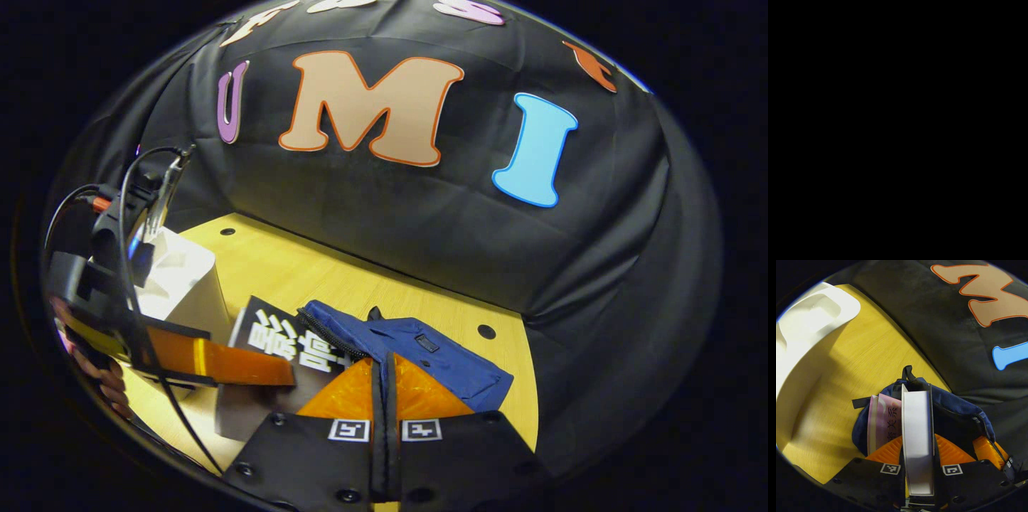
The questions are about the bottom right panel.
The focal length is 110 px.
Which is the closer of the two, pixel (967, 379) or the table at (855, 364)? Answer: the table at (855, 364)
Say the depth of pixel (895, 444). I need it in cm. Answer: about 11.1 cm
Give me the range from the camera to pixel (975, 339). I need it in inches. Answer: about 13.6 in
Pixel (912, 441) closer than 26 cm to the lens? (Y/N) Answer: Y
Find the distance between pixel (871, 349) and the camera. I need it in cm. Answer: about 34.9 cm
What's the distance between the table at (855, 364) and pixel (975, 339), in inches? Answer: about 17.6 in
